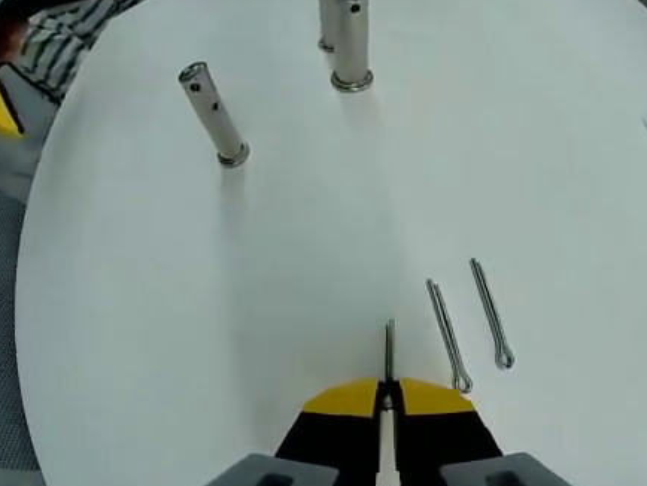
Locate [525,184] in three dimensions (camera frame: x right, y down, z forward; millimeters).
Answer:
(109, -33, 145)

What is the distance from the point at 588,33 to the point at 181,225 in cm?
44.8

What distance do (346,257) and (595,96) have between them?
0.25m

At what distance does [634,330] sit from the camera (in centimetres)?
10.6

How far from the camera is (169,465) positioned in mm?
115

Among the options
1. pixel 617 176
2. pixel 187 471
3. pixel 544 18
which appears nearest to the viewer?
pixel 187 471

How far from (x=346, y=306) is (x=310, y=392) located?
41 mm

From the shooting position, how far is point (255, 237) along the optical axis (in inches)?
5.95

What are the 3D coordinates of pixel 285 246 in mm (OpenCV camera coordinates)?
(-18, 2, 148)

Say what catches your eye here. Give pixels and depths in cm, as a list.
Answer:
- white table [576, 55]: 18.7 cm
- cotter pin [389, 346]: 12.6 cm

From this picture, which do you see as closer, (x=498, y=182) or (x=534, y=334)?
(x=534, y=334)

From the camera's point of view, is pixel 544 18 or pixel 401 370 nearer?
pixel 401 370

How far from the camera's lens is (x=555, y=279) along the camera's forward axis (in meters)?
0.12

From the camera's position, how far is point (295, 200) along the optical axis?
0.16 metres

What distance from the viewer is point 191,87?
0.11 m

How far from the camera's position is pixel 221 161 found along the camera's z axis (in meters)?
0.17

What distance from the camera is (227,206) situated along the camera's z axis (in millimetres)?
159

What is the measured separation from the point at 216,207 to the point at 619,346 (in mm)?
231
